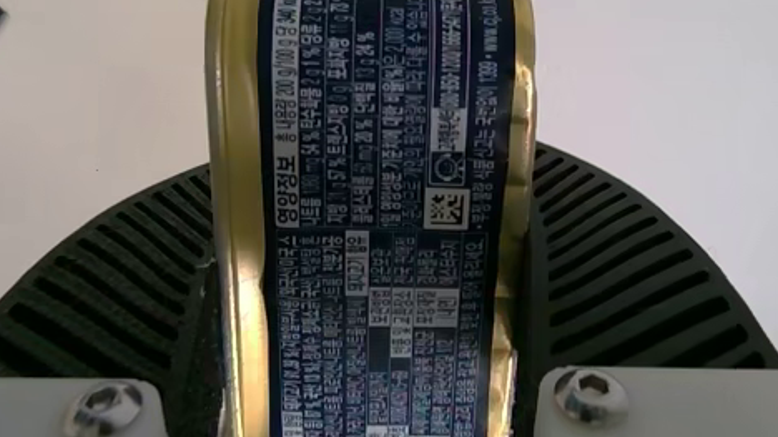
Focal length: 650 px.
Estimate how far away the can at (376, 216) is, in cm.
9.8
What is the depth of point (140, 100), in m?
0.627
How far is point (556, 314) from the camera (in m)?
0.084
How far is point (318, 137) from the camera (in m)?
0.094
